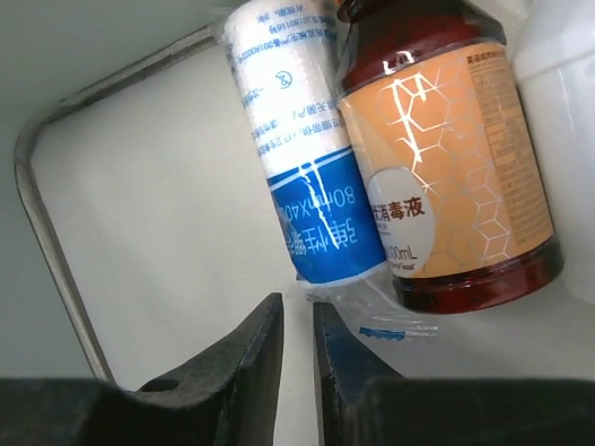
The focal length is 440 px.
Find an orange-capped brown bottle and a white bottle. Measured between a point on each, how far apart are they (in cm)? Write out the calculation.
Orange-capped brown bottle: at (431, 108), depth ≈ 9.8 cm
White bottle: at (589, 61), depth ≈ 8.8 cm
Difference across the image ≈ 3.0 cm
Depth difference = 9.8 - 8.8 = 1.0 cm
Total distance = sqrt(difference across the image^2 + depth difference^2) = sqrt(3.0^2 + 1.0^2) = 3.2 cm
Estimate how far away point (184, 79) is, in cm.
15.9
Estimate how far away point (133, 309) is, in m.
0.191
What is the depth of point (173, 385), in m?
0.073
